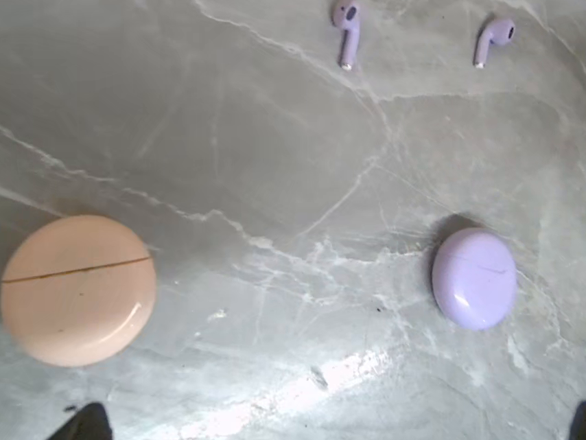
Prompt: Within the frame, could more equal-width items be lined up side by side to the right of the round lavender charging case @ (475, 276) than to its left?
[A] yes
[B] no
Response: [B] no

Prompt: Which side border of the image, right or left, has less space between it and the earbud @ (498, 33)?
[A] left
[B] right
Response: [B] right

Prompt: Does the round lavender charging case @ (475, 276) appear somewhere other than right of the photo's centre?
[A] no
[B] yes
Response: [A] no

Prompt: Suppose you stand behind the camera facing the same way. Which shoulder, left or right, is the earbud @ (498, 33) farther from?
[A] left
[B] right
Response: [A] left

